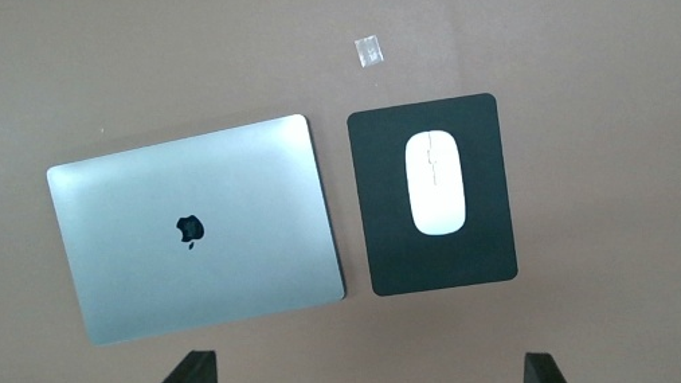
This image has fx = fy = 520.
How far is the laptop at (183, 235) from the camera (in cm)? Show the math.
Actual span ≈ 30.3 cm
Endpoints: (69, 260), (325, 205)
Span in the image = √((325 - 69)² + (260 - 205)²) = 262 px
Distance from the camera = focal length × actual span / span in the image = 520 × 30.3 / 262 = 60.1 cm
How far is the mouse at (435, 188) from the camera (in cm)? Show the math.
Actual span ≈ 11.5 cm
Endpoints: (428, 131), (441, 235)
Span in the image = √((441 - 428)² + (235 - 131)²) = 105 px
Distance from the camera = focal length × actual span / span in the image = 520 × 11.5 / 105 = 57.0 cm
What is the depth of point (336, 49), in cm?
56.3
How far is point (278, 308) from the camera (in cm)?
58.2
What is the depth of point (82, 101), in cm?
58.1
